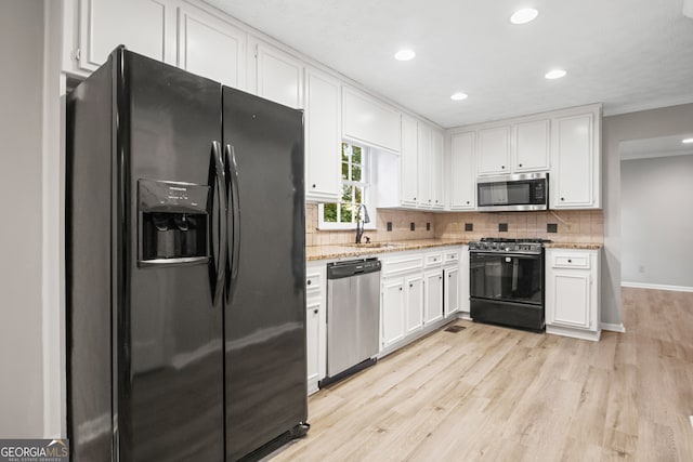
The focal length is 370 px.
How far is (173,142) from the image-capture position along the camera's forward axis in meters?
1.43

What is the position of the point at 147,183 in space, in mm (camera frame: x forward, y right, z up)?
(1346, -724, 174)

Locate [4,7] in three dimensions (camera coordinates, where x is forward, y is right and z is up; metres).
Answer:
(1.65, -1.52, 1.00)

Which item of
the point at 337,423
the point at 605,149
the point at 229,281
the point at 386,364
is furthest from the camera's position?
the point at 605,149

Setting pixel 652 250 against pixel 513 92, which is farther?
pixel 652 250

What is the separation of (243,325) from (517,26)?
2439mm

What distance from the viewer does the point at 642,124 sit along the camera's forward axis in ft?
13.2

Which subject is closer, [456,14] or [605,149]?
[456,14]

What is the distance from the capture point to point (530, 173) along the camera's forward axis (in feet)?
13.7

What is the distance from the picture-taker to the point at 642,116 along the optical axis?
13.2 feet

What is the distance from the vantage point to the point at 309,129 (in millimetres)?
2764

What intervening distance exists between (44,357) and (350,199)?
2844 mm

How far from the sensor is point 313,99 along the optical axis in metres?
2.82

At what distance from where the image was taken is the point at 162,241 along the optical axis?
4.67ft

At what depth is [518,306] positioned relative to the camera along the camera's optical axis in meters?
4.00

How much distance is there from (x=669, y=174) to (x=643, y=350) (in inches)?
171

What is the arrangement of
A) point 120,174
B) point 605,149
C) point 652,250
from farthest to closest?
1. point 652,250
2. point 605,149
3. point 120,174

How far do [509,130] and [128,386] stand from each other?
175 inches

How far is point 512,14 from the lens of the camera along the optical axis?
2.23 metres

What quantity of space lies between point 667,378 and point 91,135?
13.0 ft

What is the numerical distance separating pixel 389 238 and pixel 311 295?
2.13 m

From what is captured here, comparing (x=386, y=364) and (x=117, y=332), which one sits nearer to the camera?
(x=117, y=332)

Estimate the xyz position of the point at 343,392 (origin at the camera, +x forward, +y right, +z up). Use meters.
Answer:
(2.56, -0.02, -1.12)
